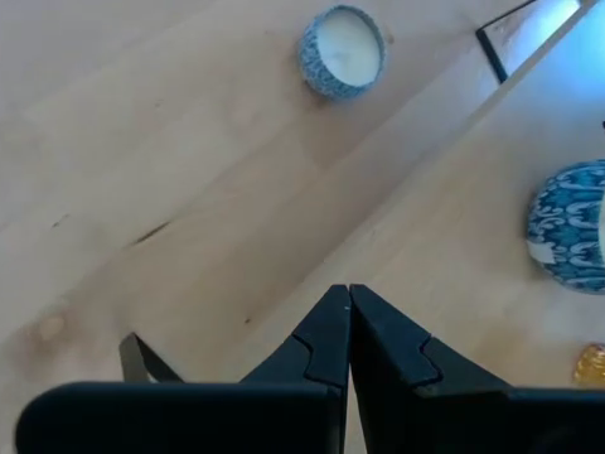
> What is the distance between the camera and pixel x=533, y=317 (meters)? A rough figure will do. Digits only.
0.20
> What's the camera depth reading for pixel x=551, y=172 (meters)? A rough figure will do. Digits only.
0.21
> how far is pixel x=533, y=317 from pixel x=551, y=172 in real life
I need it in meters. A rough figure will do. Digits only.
0.07
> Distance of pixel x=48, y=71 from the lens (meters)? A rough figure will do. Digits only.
0.24
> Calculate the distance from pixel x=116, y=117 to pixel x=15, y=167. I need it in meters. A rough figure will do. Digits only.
0.06
